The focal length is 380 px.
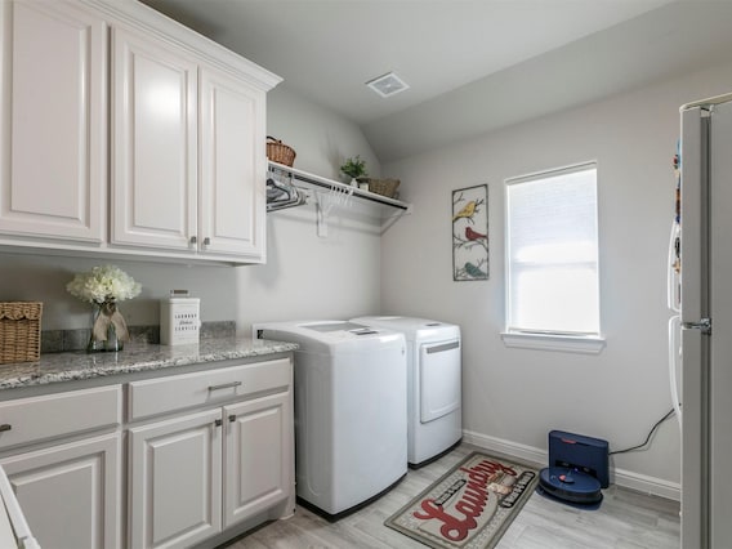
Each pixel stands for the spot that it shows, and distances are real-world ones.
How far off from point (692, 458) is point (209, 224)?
2.07m

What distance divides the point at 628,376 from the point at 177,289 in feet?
8.99

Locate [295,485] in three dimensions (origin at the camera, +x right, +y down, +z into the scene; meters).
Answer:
(-0.39, 1.18, 2.14)

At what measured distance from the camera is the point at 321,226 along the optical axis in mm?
2983

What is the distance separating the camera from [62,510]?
4.13 feet

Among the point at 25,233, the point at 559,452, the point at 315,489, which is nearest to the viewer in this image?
the point at 25,233

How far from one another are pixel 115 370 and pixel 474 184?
264 centimetres

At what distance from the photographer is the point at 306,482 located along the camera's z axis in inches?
82.5

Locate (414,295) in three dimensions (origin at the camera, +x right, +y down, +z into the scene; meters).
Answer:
(0.42, 0.19, 3.38)

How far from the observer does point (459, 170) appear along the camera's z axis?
312 centimetres

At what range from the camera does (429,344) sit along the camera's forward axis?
2688mm

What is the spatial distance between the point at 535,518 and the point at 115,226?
249 centimetres

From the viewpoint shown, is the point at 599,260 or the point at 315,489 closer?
the point at 315,489

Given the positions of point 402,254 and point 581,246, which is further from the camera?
point 402,254

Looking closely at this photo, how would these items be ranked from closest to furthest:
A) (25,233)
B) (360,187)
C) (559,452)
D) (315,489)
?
(25,233), (315,489), (559,452), (360,187)

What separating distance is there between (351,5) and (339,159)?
4.24ft

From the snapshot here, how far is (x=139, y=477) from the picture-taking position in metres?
1.44

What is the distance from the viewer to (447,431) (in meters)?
2.85

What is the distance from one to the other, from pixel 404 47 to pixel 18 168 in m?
1.97

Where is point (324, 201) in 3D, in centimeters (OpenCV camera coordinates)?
(-33, -56, 297)

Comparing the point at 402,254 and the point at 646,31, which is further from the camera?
the point at 402,254

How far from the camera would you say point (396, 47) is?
2.26m

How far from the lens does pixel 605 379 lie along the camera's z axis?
2.46 m
